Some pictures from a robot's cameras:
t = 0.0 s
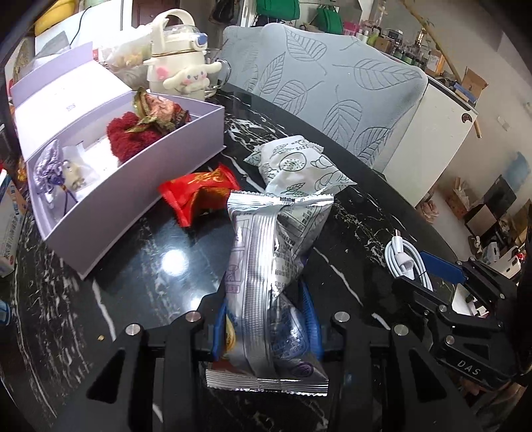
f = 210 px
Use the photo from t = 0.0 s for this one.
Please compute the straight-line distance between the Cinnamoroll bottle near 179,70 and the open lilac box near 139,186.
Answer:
approx 7.7 inches
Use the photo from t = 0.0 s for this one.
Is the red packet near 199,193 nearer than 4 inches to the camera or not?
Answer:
nope
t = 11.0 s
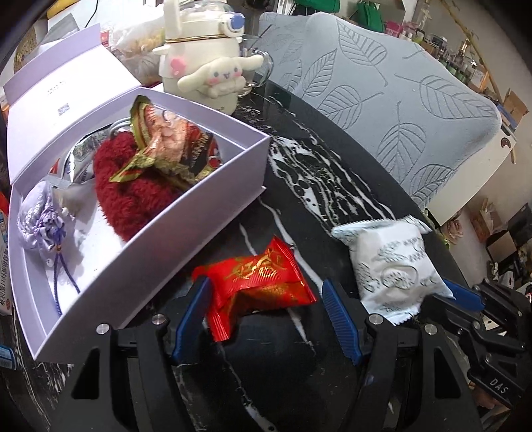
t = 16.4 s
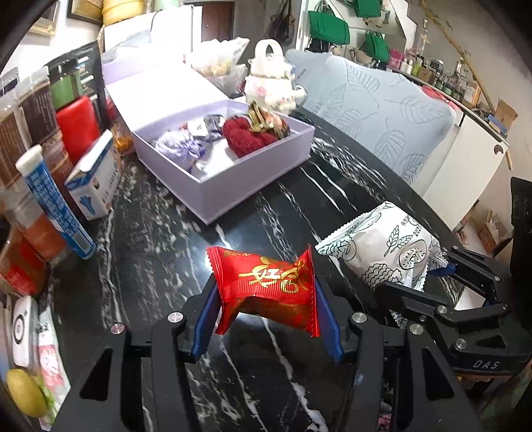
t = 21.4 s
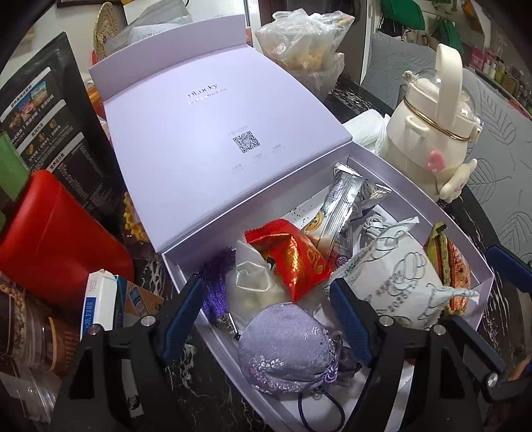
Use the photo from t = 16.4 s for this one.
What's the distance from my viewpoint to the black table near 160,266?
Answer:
Maybe 7.3 inches.
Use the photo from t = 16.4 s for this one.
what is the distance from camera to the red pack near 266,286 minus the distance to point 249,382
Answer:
Close to -1.4 inches.
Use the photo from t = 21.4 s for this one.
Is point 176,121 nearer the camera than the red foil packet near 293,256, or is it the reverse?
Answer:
The red foil packet near 293,256, by the look of it.
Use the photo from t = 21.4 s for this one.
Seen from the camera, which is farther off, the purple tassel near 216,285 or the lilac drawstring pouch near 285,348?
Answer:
The purple tassel is deeper.
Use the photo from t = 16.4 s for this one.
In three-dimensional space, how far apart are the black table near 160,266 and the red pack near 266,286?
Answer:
5.7 inches or so.
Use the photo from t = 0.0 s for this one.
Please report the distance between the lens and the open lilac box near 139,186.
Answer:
The open lilac box near 139,186 sits about 5.9 inches away.
